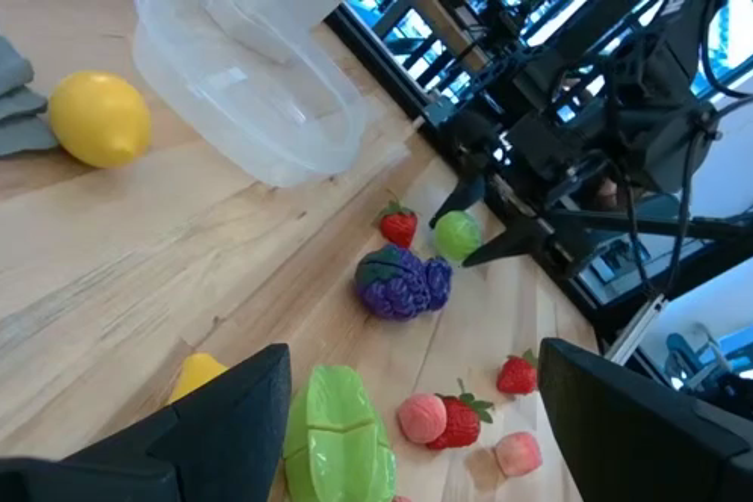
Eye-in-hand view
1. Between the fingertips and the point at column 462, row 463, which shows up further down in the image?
the point at column 462, row 463
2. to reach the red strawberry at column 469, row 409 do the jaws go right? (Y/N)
Y
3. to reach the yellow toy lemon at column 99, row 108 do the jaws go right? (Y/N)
N
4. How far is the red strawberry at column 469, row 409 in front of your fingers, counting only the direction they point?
6.7 in
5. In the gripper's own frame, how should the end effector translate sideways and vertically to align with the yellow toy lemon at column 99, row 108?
left by 5.2 in, up by 2.1 in
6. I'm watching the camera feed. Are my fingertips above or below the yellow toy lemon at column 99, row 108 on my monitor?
below
